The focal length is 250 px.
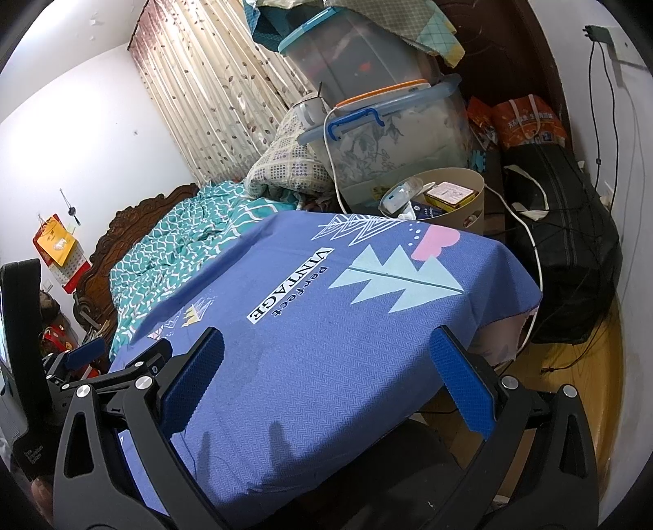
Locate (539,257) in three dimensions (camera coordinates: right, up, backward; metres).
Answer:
(0.498, 0.010, -0.432)

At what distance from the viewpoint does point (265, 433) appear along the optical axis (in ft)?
0.610

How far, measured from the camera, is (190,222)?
1.813 metres

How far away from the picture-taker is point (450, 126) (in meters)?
0.478

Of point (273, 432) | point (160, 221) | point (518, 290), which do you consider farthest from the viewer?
point (160, 221)

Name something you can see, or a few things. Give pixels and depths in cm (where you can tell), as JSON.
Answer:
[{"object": "white cable", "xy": [536, 252]}, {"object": "black bag", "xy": [571, 252]}, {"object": "yellow box", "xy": [449, 193], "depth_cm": 41.1}]

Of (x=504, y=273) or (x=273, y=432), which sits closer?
(x=273, y=432)

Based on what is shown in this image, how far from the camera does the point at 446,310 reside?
20.7 cm

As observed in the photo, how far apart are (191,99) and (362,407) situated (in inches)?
95.43

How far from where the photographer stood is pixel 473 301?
213mm

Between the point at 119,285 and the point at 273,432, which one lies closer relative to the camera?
the point at 273,432

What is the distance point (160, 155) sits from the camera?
6.656 ft

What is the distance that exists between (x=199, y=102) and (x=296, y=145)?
157.4 cm

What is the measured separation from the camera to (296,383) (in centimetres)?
22.3

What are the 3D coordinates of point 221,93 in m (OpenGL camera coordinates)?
(-0.780, 1.261, -1.442)

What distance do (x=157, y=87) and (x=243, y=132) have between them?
4.617 feet

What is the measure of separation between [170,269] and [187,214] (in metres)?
1.074

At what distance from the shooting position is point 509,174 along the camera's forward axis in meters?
0.677
